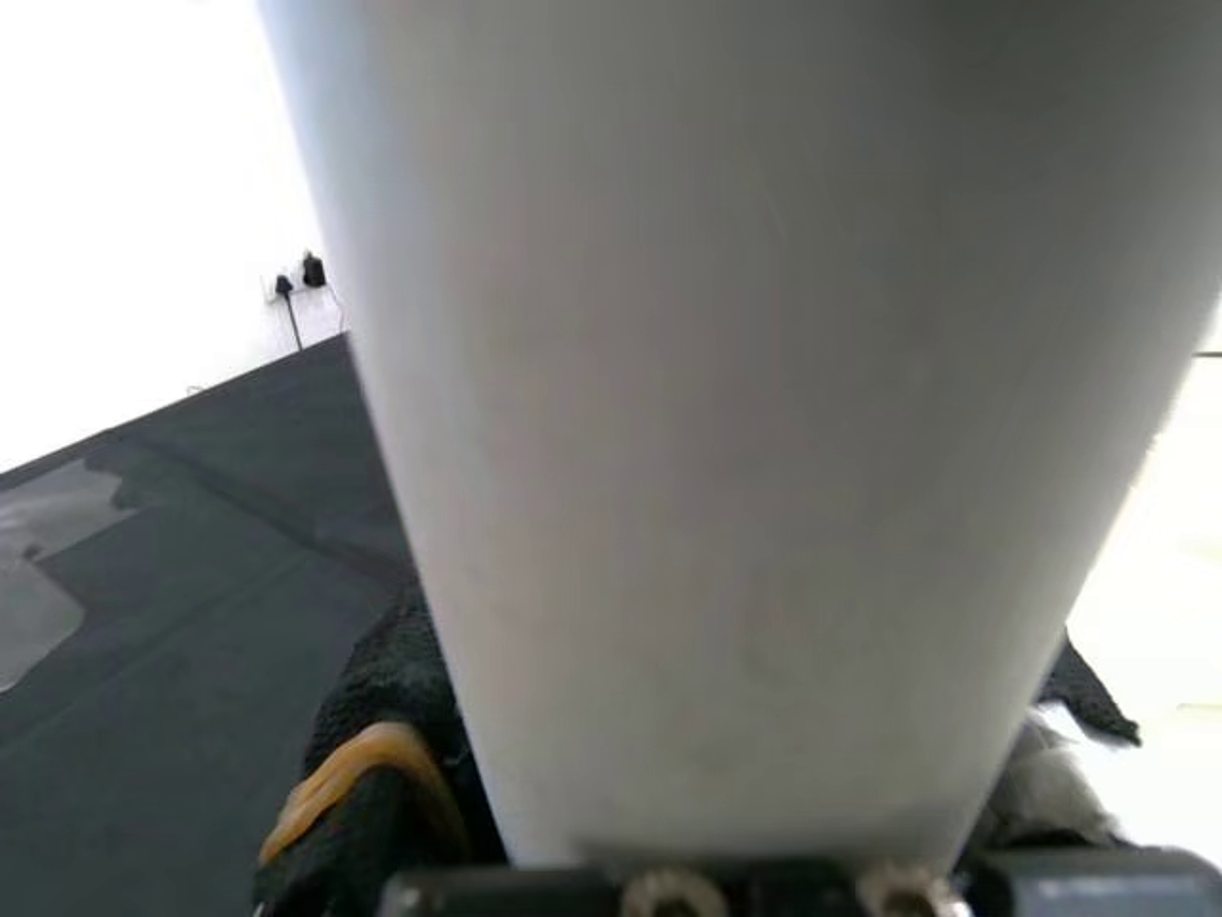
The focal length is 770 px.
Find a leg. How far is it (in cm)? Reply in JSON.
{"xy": [745, 423], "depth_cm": 4.6}
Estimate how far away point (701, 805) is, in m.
0.064
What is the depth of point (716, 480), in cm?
4.8
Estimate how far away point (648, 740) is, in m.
0.061
